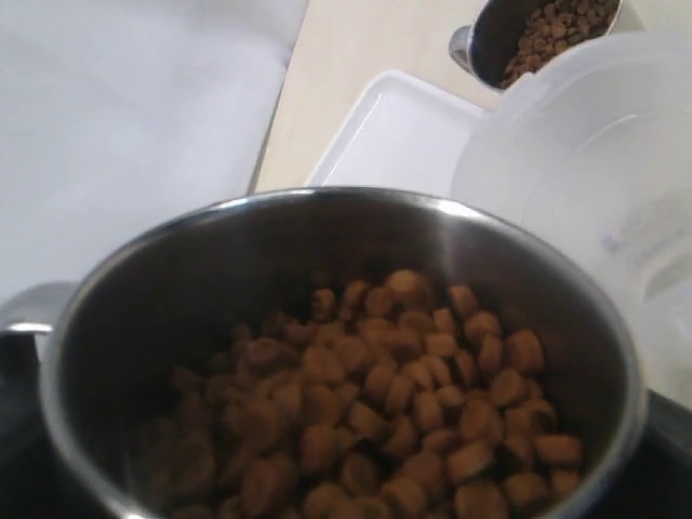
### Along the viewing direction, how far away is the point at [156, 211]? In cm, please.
50.4 centimetres.

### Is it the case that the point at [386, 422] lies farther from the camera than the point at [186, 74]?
No.

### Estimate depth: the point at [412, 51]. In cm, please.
45.3 centimetres.

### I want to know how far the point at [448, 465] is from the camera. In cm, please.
6.1 centimetres.

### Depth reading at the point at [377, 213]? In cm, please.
12.0 centimetres.

